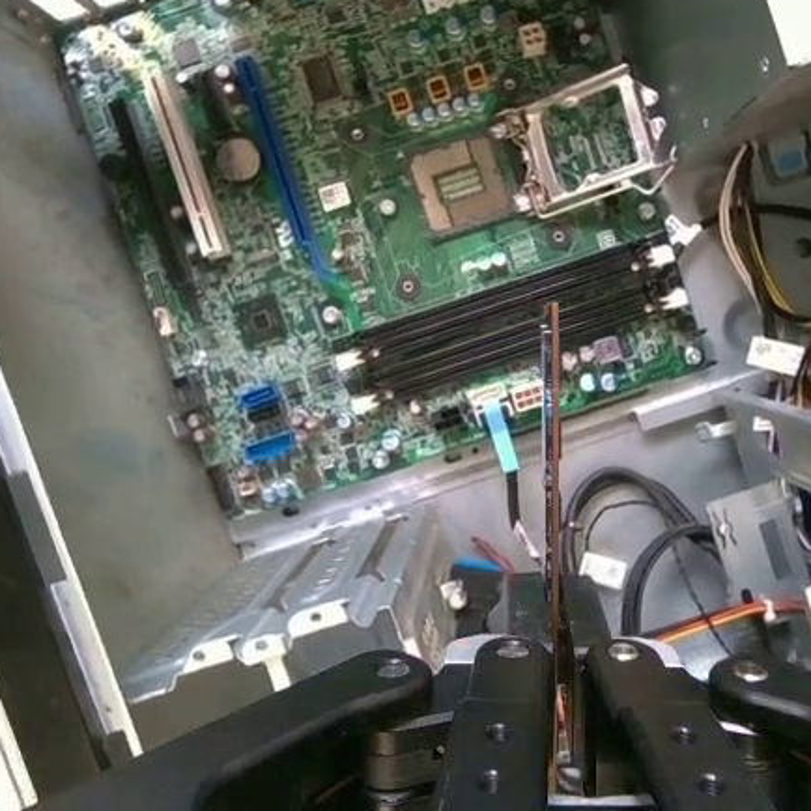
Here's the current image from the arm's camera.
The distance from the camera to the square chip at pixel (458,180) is 34.8 cm.
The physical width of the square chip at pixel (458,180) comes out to 4.0 cm.
